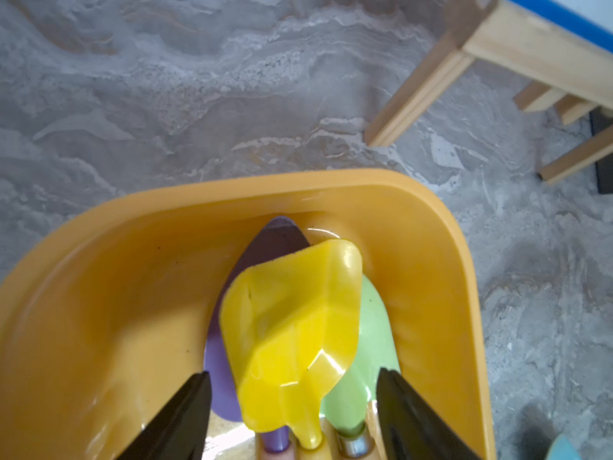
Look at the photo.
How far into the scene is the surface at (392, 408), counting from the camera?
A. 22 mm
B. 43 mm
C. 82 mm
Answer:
C
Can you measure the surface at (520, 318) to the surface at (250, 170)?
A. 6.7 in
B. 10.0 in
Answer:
B
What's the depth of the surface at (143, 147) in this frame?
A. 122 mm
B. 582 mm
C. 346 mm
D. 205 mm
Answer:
A
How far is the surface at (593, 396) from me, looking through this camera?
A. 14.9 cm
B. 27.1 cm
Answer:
B
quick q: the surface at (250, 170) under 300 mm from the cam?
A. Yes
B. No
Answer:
A
